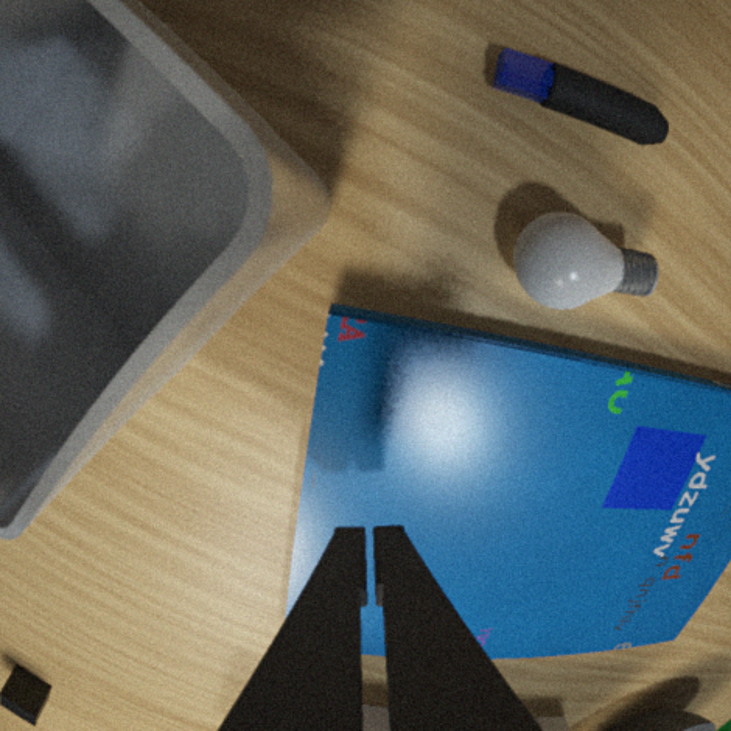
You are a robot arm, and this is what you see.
1. How far in the gripper's pointing direction does the block at (25, 694) lie beyond the fingertips in m? Return JSON.
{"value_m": 0.02}
2. Which way is the bulb, left or right of the gripper jaws? Return JSON.
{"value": "right"}
3. Q: lateral offset of the bin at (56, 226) from the end effector's fingertips. (in m) Return JSON. Positive means right.
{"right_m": -0.10}
4. How much further along its pointing direction must the tool tip go to reach the level of the bin in m? Return JSON.
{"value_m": 0.03}
5. In the gripper's frame of reference, is the plug up or down from the jaws' axis, and how much in m? Return JSON. Use signs: + is up.
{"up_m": 0.12}
6. The plug: how far in front of the fingers, along the direction the hand points in m? Return JSON.
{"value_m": 0.02}
7. Please report the left/right offset of the block at (25, 694) from the gripper. (in m) Return JSON. Use signs: + is right.
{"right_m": -0.24}
